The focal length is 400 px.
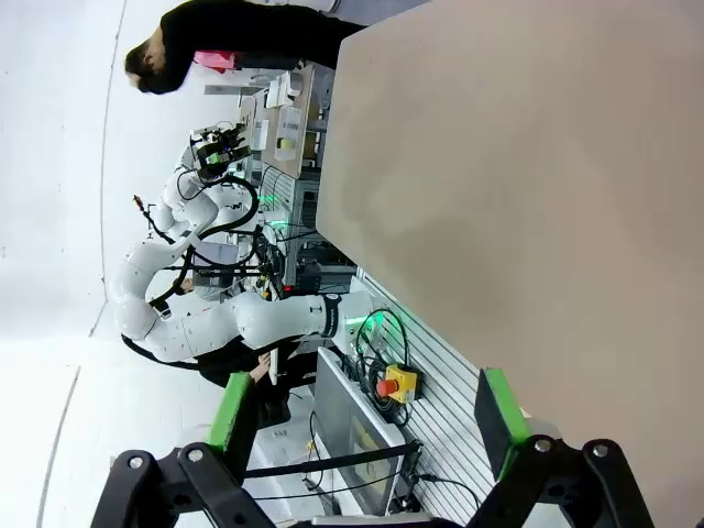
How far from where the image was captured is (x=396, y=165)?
0.785 metres

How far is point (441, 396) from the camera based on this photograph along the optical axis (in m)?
0.854

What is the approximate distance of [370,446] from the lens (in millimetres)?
1037

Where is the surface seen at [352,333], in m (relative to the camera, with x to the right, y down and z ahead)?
(-0.003, 0.182, 1.126)

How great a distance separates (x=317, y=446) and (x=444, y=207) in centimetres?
116.9

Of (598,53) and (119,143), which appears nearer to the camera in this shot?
(598,53)

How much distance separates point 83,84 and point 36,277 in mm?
2258

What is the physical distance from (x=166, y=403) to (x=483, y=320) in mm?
2684

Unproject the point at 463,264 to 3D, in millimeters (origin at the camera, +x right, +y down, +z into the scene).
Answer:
(168, -8, 595)

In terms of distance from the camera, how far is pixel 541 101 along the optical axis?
17.31 inches

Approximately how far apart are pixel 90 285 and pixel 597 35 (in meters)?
4.878

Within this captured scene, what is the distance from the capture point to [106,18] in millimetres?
3267

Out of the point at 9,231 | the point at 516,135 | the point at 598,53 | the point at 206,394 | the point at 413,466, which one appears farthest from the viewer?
the point at 9,231

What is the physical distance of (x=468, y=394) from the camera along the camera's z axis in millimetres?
771

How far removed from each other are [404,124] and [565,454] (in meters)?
0.746

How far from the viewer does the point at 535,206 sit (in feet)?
1.521

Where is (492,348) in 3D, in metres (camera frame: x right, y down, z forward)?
(0.195, 0.110, 0.531)

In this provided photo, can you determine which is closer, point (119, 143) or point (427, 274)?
point (427, 274)

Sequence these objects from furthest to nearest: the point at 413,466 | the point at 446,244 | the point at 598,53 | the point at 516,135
the point at 413,466 > the point at 446,244 > the point at 516,135 > the point at 598,53

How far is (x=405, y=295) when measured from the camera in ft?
2.463

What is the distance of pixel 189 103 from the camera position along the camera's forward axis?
4023 millimetres

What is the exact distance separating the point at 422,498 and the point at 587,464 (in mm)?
990

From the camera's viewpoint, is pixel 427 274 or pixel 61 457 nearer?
pixel 427 274
